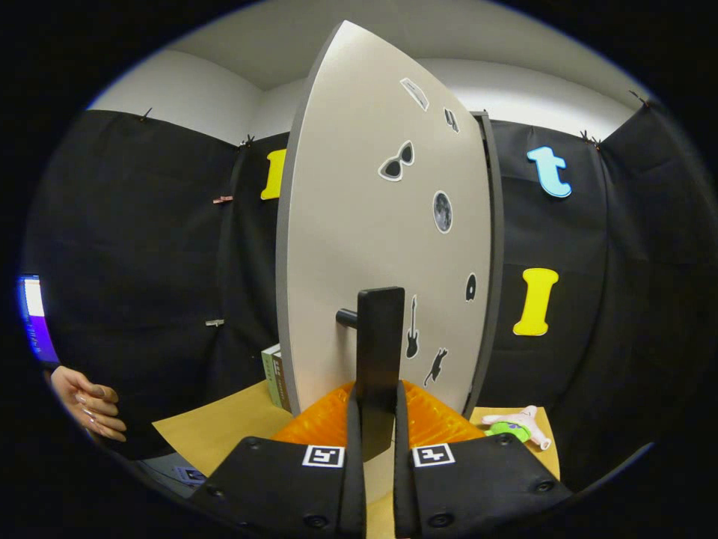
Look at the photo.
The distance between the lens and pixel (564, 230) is 0.66 meters.
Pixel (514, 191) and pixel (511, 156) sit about 0.18 meters from each other.
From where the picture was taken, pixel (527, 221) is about 0.71 meters away.
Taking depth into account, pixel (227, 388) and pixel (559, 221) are 1.83 meters apart.
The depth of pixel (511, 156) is 0.71 meters.
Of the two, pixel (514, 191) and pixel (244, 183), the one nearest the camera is pixel (514, 191).
